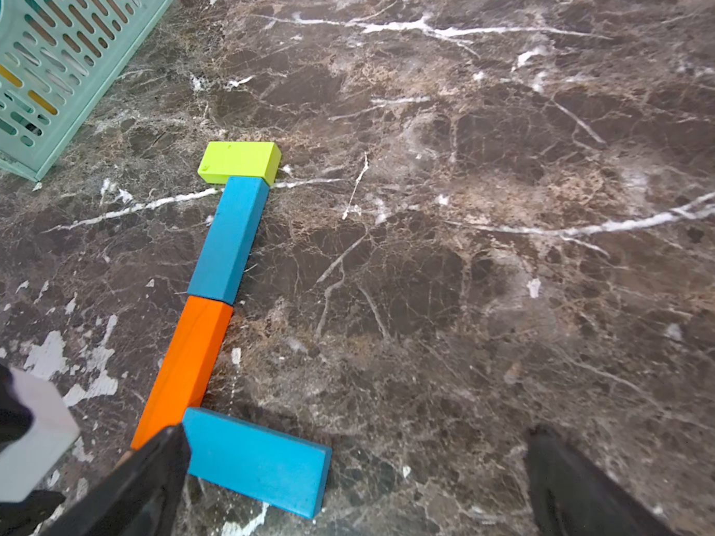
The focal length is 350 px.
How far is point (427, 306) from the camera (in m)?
0.214
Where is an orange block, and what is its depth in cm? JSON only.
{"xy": [193, 351], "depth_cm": 22.1}
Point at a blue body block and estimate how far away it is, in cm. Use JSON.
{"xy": [262, 463], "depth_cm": 18.7}
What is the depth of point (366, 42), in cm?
31.5
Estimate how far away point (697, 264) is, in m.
0.190
